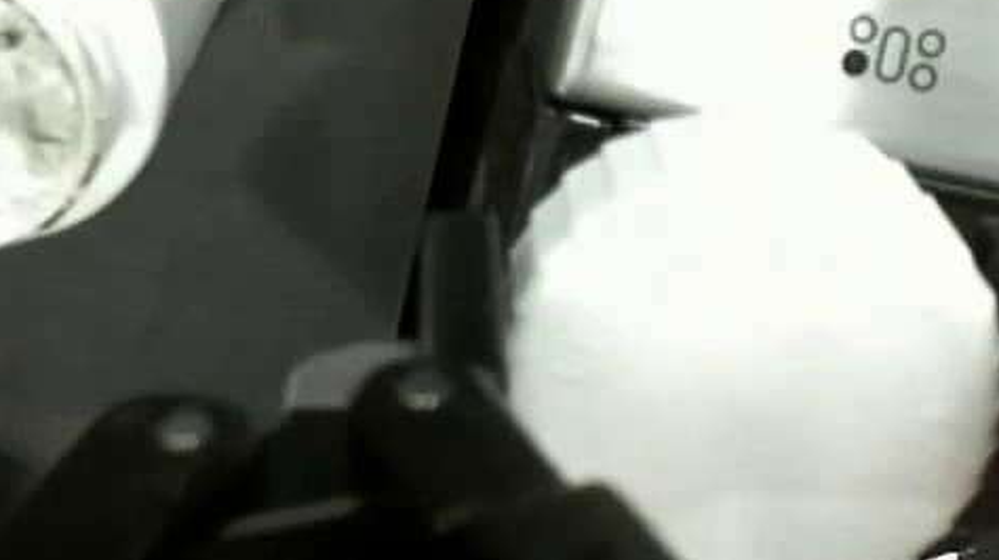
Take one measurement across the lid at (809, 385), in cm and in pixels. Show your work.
Actual span ≈ 5.4 cm
Edge pixels: (560, 177), (961, 512)
Apparent span = √((961 − 560)² + (512 − 177)²) = 523 px
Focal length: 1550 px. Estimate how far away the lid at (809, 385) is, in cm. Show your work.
Distance = focal length × actual span ÷ apparent span = 1550 × 5.4 ÷ 523 = 16.0 cm
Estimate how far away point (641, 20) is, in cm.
21.8
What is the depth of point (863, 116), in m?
0.22
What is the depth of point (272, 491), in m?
0.12
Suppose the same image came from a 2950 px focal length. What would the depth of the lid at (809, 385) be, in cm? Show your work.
Distance = focal length × actual span ÷ apparent span = 2950 × 5.4 ÷ 523 = 30.5 cm
